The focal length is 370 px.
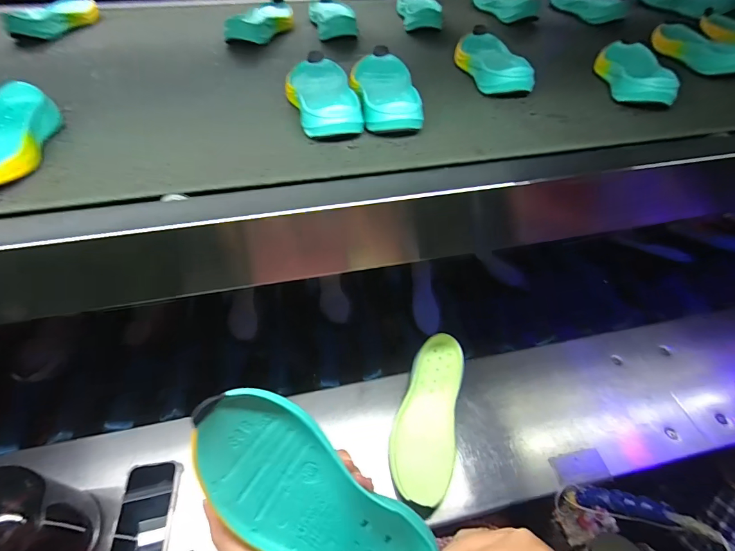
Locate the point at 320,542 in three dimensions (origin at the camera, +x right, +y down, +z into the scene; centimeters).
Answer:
(-3.3, 18.8, 26.1)

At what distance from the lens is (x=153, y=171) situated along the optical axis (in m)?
0.398

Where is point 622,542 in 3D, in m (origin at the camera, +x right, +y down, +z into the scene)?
(0.376, 0.395, 0.548)

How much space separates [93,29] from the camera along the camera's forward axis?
2.326 feet

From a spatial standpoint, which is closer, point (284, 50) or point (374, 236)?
point (284, 50)

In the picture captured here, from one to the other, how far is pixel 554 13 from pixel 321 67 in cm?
60.9

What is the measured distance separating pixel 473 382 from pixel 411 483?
0.706ft

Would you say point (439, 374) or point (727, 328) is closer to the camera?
point (439, 374)

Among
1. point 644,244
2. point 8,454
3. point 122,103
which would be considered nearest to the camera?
point 122,103

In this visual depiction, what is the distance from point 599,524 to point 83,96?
99.5 centimetres

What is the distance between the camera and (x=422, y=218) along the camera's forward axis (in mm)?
831

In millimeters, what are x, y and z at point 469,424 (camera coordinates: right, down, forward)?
(176, 256, 636)

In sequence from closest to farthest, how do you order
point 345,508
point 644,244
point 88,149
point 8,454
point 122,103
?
point 345,508 < point 88,149 < point 122,103 < point 8,454 < point 644,244

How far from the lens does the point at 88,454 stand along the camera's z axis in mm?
638

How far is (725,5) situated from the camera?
80.8cm

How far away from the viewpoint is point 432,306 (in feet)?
2.664

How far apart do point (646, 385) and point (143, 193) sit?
85.9 centimetres

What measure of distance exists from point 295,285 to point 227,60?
1.531 feet

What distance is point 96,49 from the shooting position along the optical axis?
2.100 ft

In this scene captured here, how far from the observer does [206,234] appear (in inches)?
27.50

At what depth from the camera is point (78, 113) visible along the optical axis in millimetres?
480

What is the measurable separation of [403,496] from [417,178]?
0.458m

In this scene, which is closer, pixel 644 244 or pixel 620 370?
pixel 620 370
